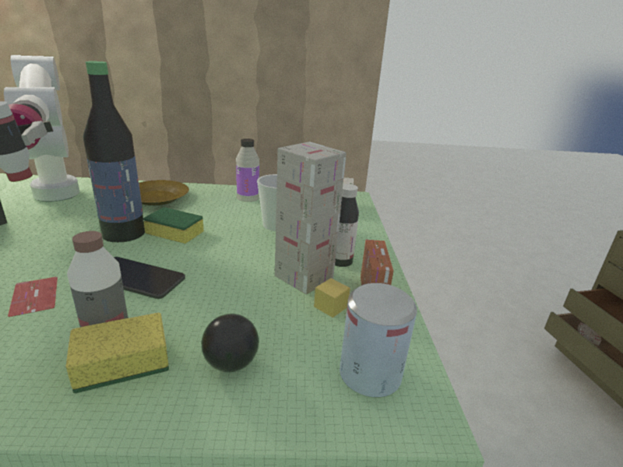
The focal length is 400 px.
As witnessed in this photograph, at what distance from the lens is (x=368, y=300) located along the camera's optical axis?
0.43 meters

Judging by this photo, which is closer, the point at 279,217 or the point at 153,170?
the point at 279,217

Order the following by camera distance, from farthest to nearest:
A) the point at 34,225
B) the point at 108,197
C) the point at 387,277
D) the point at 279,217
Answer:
the point at 34,225
the point at 108,197
the point at 279,217
the point at 387,277

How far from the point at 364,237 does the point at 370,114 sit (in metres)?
0.42

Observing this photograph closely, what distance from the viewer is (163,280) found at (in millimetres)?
621

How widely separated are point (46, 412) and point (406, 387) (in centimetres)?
38.7

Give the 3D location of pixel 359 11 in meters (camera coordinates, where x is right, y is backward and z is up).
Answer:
(0.114, -0.963, 0.531)

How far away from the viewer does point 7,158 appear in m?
0.55

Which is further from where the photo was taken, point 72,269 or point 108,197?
point 108,197

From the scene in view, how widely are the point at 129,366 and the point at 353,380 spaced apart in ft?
0.81

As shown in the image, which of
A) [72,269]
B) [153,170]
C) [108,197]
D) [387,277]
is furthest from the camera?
[153,170]

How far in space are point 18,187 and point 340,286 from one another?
0.82 m

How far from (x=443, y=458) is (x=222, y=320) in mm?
268

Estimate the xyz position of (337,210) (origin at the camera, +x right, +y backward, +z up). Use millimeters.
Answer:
(39, -607, 35)

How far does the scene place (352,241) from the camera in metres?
0.69

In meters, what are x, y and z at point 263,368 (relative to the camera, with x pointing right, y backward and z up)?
(-0.057, -0.483, -0.162)

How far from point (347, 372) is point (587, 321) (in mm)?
1497

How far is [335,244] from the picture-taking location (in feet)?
2.08

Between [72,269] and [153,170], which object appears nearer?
[72,269]

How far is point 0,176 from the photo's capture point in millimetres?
991

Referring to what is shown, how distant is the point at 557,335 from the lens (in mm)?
1616

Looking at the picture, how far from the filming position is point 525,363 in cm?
167.7

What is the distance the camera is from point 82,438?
38.9cm
